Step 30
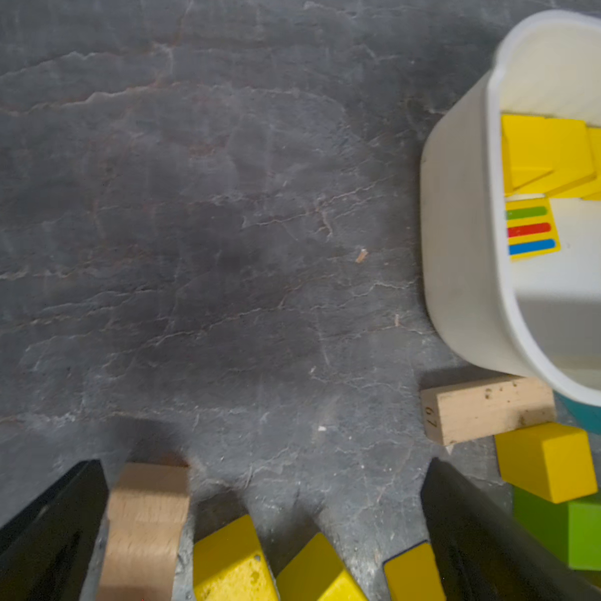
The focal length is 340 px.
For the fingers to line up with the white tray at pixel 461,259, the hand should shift 3.7 inches right.
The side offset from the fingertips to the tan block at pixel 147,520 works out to 1.7 inches left.
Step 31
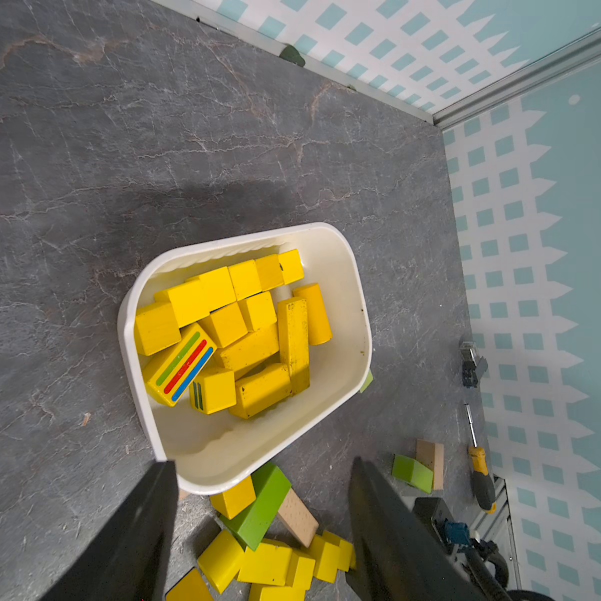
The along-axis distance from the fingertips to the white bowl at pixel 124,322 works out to 4.5 inches.
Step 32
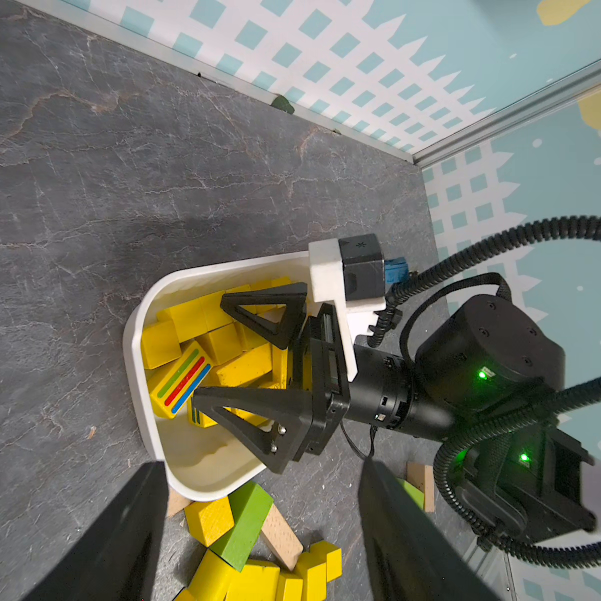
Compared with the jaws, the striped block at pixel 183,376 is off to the left.
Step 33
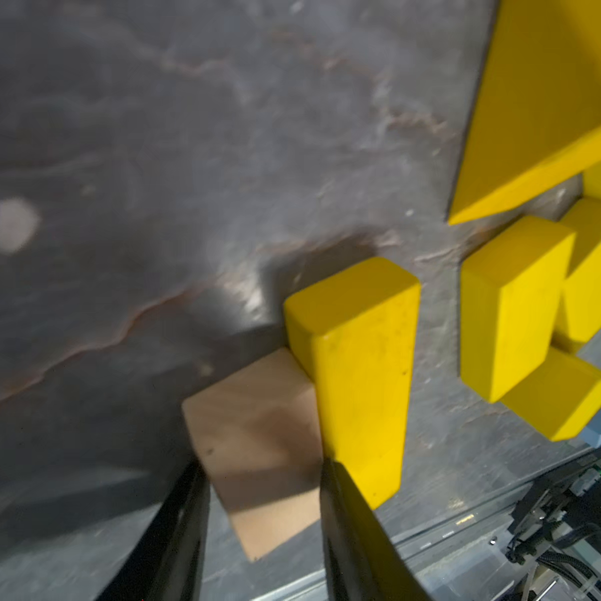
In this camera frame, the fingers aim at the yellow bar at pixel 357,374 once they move up.
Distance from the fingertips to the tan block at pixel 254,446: 0.9 inches.
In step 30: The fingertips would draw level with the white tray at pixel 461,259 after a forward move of 3.2 inches.
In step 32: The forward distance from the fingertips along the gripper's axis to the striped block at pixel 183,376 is 6.2 inches.
